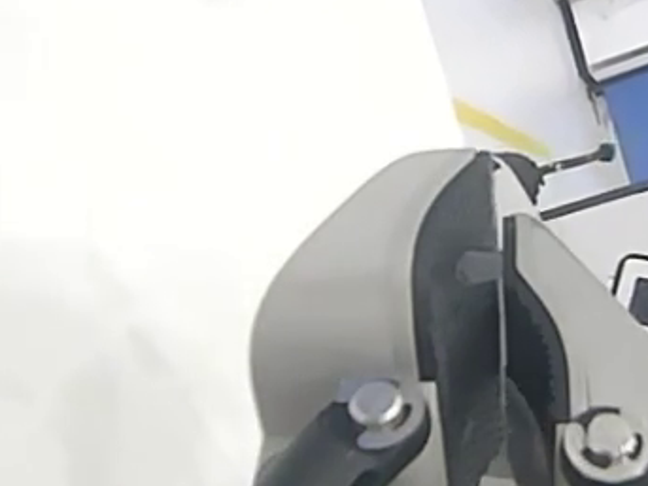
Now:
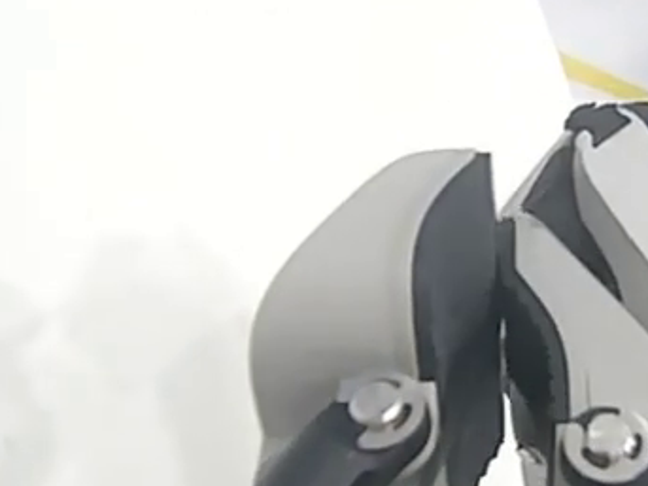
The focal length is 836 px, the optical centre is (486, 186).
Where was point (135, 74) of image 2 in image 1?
[53, 94]
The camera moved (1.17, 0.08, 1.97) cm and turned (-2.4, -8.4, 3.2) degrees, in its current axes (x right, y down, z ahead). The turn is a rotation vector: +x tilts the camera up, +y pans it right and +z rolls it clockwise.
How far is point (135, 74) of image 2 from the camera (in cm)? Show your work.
Match in image 1: (53, 94)
Lens distortion: small
With the camera's turn undone = (53, 94) rotated by (2.4, 8.4, -3.2) degrees = (192, 85)
Disparity in x = 192 - 135 = 57 px
Pixels from centre = 192 - 486 = -294 px
Depth = (focal length × move right - pixels from centre × move ahead) / disparity = (836 × 1.17 - (-294) × 1.97) / 57 = (978.12 - (-579.18)) / 57 = 1557.3 / 57 = 27.3 cm
